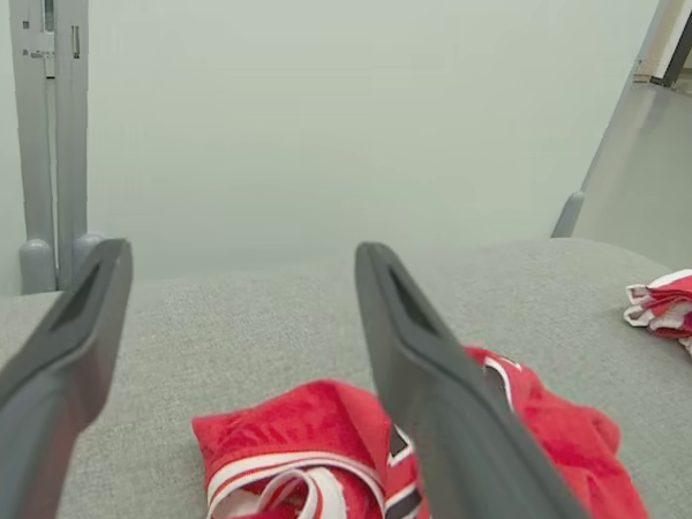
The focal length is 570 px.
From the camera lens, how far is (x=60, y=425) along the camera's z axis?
68mm

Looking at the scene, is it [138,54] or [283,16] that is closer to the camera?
[138,54]

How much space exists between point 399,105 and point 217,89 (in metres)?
0.290

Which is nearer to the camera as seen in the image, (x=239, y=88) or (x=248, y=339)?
(x=248, y=339)

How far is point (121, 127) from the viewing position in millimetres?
635

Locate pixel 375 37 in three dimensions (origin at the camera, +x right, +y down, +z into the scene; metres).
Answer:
(0.039, -0.300, 0.765)

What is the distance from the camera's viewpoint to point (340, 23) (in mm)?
725

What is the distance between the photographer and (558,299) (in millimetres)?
529

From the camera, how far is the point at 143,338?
0.356 m

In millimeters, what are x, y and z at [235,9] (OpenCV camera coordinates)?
(-127, -297, 639)

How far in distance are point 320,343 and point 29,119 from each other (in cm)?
43.6

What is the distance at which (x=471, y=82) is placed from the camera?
0.898 metres

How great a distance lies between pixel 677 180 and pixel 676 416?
2473 millimetres

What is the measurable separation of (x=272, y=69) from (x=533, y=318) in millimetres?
432

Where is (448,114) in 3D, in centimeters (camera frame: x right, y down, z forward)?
(15.4, -22.5, 90.8)

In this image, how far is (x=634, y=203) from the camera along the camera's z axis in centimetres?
225.5

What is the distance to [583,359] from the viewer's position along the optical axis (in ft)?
1.483

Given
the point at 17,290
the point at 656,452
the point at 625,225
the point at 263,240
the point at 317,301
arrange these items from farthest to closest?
the point at 625,225, the point at 263,240, the point at 17,290, the point at 317,301, the point at 656,452

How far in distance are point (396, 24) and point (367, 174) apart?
0.723ft

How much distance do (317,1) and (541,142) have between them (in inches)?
21.06

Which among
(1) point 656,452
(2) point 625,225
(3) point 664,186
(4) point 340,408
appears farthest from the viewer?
(3) point 664,186

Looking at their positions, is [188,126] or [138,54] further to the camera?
[188,126]

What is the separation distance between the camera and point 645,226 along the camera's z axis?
206.7 cm
